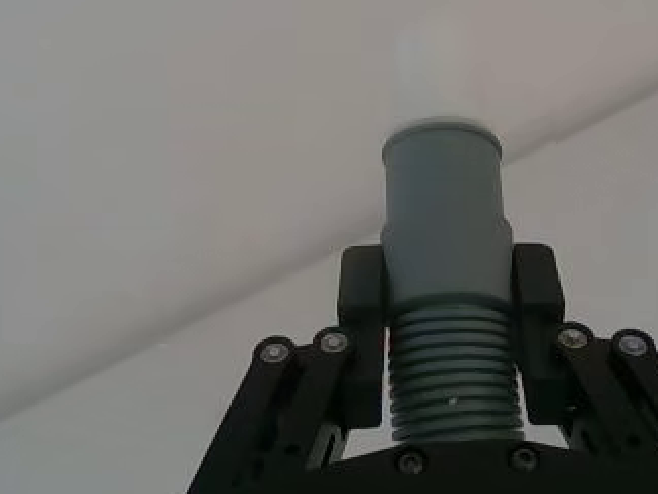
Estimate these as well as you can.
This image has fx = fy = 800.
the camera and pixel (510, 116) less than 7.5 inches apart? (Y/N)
N
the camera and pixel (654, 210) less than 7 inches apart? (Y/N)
N
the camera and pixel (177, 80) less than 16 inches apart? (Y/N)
Y
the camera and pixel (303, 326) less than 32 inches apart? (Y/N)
Y
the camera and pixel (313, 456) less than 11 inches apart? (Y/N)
Y
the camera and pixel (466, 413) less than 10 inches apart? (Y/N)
Y
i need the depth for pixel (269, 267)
14.6 inches
